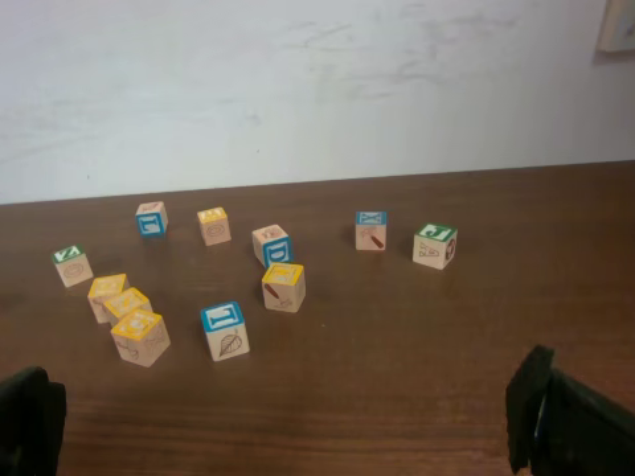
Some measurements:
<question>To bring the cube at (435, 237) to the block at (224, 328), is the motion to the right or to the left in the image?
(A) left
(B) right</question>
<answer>A</answer>
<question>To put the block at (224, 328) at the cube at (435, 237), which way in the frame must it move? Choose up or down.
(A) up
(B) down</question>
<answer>A</answer>
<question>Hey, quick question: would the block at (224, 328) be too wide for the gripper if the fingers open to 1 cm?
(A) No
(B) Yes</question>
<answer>B</answer>
